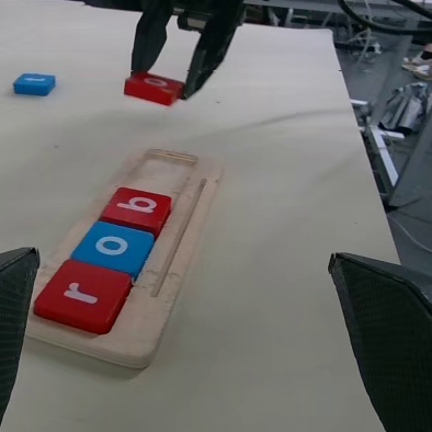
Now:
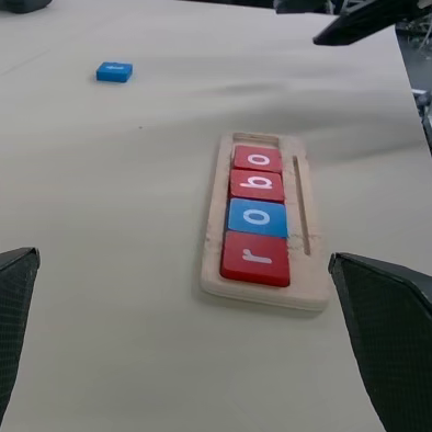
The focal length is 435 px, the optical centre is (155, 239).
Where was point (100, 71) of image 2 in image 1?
[18, 84]
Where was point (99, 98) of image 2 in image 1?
[13, 113]
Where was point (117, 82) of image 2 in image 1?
[37, 96]
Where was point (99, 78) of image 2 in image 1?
[16, 91]
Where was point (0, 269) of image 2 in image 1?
on the gripper
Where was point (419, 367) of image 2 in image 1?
on the gripper
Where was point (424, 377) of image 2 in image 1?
on the gripper
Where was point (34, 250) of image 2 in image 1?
on the gripper
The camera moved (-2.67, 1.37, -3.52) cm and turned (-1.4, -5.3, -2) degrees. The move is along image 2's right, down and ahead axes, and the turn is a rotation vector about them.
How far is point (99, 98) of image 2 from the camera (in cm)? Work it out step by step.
In image 1: (13, 113)
Lens distortion: small
Without the rotation = (13, 113) rotated by (1.4, 5.3, 2) degrees = (60, 101)
Disparity in x = 60 - 99 = -39 px
Pixels from centre = 60 - 155 = -95 px
Depth = (focal length * move right - pixels from centre * move ahead) / disparity = (435 * (-2.67) - (-95) * (-3.52)) / (-39) = (-1161.45 - 334.4) / (-39) = -1495.85 / (-39) = 38.4 cm
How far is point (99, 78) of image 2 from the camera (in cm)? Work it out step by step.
In image 1: (16, 91)
Lens distortion: small
Without the rotation = (16, 91) rotated by (1.4, 5.3, 2) degrees = (63, 79)
Disparity in x = 63 - 99 = -36 px
Pixels from centre = 63 - 155 = -92 px
Depth = (focal length * move right - pixels from centre * move ahead) / disparity = (435 * (-2.67) - (-92) * (-3.52)) / (-36) = (-1161.45 - 323.84) / (-36) = -1485.29 / (-36) = 41.3 cm
